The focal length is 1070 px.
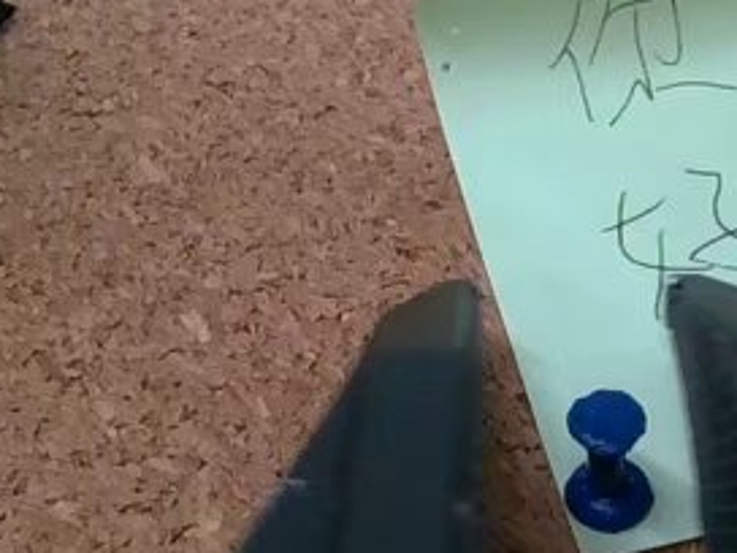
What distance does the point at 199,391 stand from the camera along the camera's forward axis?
0.357 ft

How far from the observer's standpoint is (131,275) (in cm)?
11.9

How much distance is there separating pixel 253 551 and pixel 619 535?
39mm

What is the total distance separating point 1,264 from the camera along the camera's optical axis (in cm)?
12.2

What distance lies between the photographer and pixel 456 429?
7.6 cm

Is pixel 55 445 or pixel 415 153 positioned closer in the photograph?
pixel 55 445

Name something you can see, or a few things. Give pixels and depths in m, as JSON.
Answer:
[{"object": "green note", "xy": [735, 201], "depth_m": 0.119}]

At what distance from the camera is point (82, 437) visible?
106 millimetres

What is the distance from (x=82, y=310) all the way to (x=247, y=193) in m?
0.02

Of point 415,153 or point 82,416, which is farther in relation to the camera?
point 415,153

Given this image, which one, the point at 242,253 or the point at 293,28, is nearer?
the point at 242,253

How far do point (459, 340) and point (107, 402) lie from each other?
0.04 m

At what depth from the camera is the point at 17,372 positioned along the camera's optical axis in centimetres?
11.2

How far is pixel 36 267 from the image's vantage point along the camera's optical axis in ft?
0.40

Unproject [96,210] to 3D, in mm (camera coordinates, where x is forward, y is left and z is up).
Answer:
(127, 31, 8)

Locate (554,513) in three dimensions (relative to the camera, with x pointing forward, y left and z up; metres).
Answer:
(0.097, -0.017, -0.021)

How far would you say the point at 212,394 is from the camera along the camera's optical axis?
4.27 inches

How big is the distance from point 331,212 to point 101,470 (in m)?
0.04
